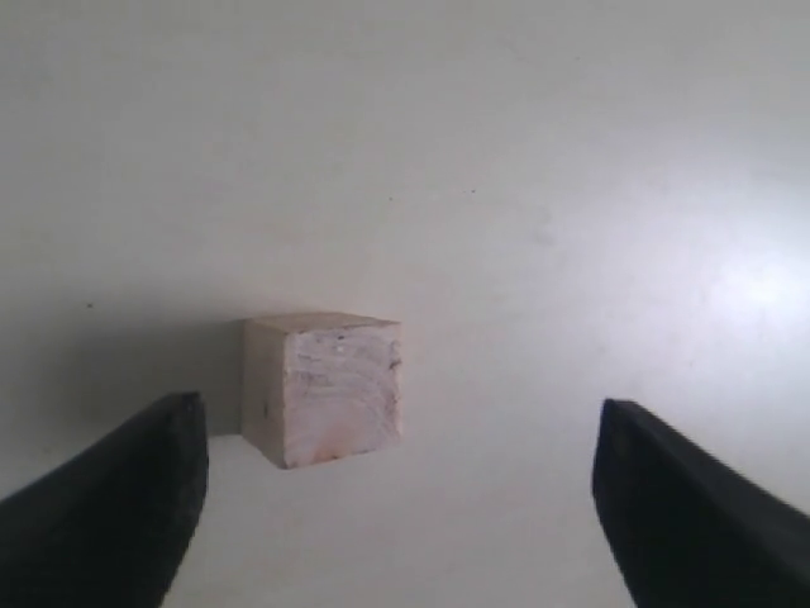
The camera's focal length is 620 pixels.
the tiny pale wooden cube at column 322, row 370 left/right of gripper	Left
forward distance from the fingertips along the tool axis to the tiny pale wooden cube at column 322, row 370	60mm
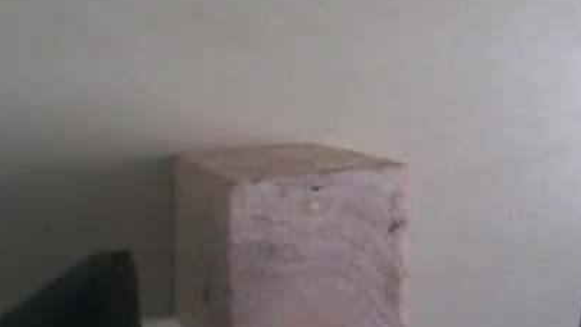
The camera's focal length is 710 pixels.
the tiny pale wooden cube at column 293, row 229 left/right of gripper	Left
forward distance from the fingertips along the tool axis to the tiny pale wooden cube at column 293, row 229	20mm
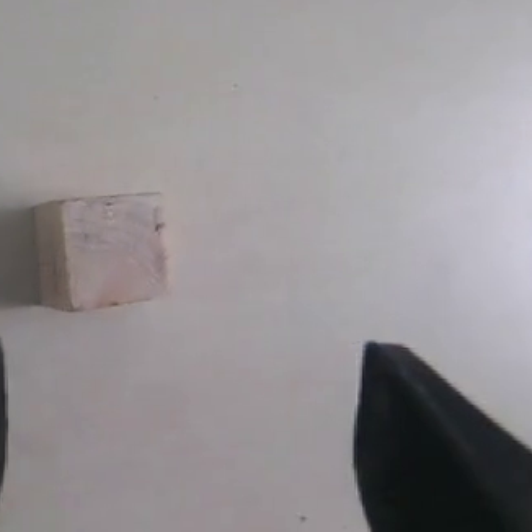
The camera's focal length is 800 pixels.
the tiny pale wooden cube at column 100, row 245 left/right of gripper	Left
forward distance from the fingertips along the tool axis to the tiny pale wooden cube at column 100, row 245	158mm
